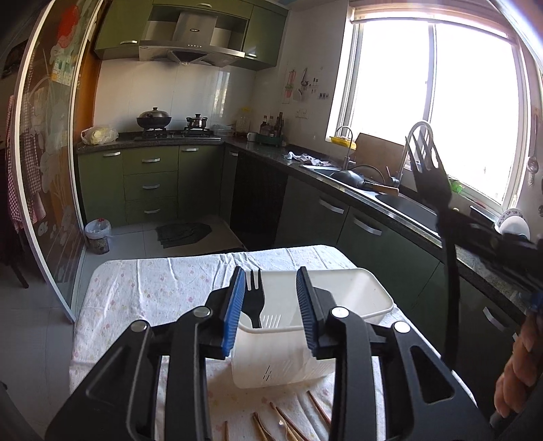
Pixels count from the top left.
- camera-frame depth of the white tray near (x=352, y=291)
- 20.1cm.
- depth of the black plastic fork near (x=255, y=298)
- 16.2cm.
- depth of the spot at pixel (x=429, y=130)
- 65.5cm.
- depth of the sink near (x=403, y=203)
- 93.1cm.
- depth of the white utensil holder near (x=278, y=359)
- 15.5cm.
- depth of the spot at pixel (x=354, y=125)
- 138.5cm.
